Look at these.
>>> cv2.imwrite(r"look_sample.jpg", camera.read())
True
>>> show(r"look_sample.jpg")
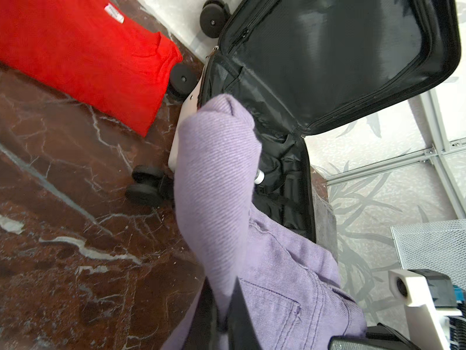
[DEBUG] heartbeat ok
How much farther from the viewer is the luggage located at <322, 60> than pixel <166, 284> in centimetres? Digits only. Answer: 11.1
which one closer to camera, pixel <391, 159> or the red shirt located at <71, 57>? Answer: red shirt located at <71, 57>
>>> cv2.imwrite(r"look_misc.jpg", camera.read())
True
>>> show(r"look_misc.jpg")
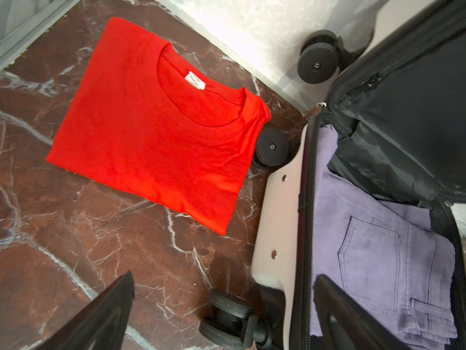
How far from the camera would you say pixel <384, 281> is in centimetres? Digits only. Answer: 33.3
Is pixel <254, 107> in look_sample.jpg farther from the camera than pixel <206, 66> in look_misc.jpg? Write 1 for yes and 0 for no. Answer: 1
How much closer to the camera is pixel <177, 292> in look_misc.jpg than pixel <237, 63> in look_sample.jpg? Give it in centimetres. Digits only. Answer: 20.0
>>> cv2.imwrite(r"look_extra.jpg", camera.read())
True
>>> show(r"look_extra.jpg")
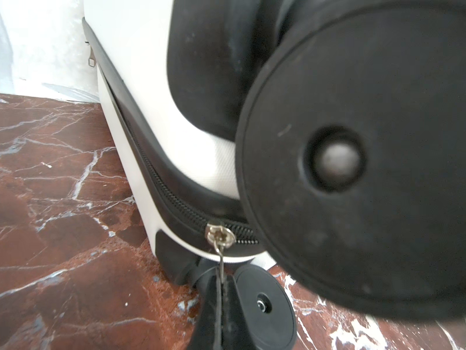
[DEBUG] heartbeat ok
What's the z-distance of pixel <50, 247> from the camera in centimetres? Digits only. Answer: 15.3
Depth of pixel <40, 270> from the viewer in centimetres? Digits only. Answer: 14.0
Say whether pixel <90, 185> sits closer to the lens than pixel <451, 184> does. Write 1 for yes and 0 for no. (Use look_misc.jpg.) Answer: 1
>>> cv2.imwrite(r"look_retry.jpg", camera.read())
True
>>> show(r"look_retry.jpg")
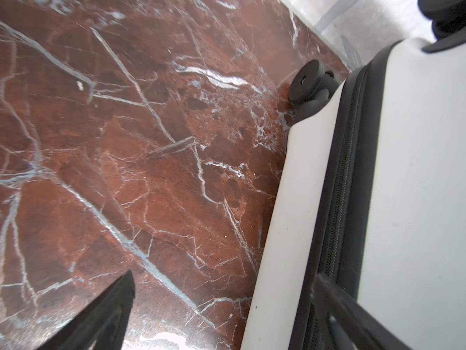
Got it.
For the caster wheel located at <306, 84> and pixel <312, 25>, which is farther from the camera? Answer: pixel <312, 25>
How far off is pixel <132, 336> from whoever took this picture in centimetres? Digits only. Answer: 18.7
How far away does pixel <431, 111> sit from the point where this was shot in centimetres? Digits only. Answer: 15.8
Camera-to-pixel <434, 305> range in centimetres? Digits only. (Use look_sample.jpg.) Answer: 22.3
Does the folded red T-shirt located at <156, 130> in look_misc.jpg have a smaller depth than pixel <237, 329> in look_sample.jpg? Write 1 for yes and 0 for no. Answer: 0
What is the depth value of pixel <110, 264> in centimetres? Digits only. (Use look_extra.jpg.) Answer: 16.2
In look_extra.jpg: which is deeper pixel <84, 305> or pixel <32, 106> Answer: pixel <32, 106>
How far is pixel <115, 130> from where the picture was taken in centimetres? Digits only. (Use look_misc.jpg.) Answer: 23.5
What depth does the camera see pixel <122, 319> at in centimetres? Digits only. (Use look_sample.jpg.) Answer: 26.0
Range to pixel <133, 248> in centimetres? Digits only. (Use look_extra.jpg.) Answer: 17.8
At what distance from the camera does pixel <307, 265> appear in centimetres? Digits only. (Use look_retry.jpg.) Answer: 17.1
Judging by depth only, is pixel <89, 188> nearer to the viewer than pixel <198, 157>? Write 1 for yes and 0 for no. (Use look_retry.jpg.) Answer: 1
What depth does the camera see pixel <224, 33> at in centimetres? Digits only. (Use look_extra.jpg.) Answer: 6.1
